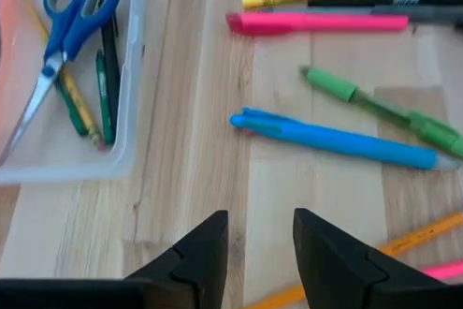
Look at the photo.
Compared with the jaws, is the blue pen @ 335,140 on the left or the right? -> Right
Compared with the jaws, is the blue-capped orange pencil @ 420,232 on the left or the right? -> Right
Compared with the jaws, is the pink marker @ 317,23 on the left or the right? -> Right
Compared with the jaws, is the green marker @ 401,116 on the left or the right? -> Right
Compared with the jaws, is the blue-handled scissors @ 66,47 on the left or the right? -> Left
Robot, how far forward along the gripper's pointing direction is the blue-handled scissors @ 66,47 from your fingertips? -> Approx. 0.167 m
